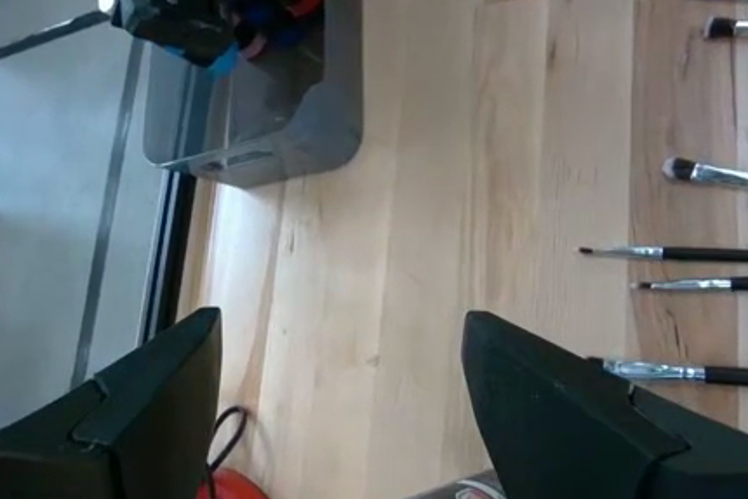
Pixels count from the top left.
Moving straight along its axis, the tool tip reaches the level of the grey bin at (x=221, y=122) after 385 mm.
With respect to the fingers, the grey bin is located on the left.
